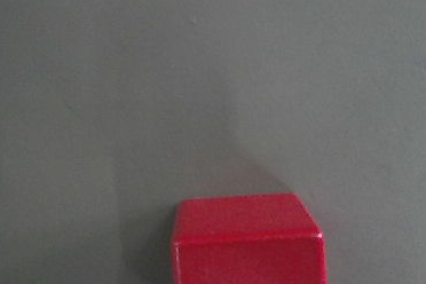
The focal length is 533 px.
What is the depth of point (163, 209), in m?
0.221
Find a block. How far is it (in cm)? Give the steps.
Location: (251, 268)
Edge pixels: (175, 277), (327, 269)
Apparent size = sqrt((327 - 175)^2 + (277 - 269)^2) = 152 px
True size: about 4.8 cm
Depth = focal length * true size / apparent size = 533 * 4.8 / 152 = 16.8 cm
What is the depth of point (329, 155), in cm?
22.0
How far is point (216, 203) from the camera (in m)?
0.211
